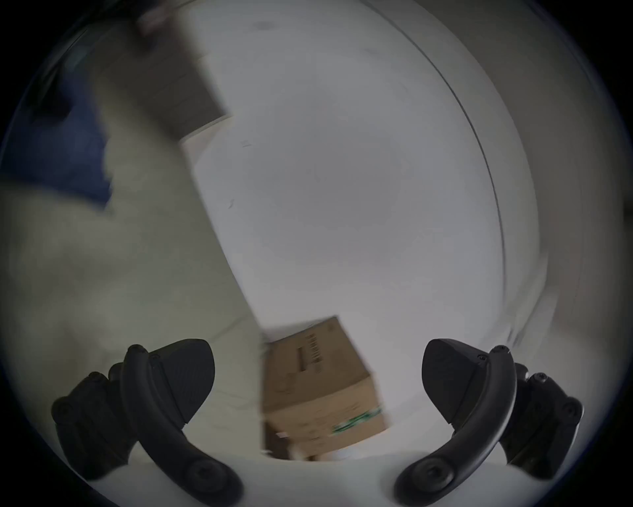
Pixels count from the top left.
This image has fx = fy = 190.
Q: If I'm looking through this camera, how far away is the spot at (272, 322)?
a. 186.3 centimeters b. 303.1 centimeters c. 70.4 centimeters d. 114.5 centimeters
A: d.
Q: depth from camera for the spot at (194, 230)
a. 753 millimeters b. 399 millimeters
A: a.
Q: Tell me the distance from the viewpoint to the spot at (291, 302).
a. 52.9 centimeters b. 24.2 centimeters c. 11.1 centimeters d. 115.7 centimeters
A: d.
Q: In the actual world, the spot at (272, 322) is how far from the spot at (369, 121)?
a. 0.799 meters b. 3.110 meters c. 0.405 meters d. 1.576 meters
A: d.
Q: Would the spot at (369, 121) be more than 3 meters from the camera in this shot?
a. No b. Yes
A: a.
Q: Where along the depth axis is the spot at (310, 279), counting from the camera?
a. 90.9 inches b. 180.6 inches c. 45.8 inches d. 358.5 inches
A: c.
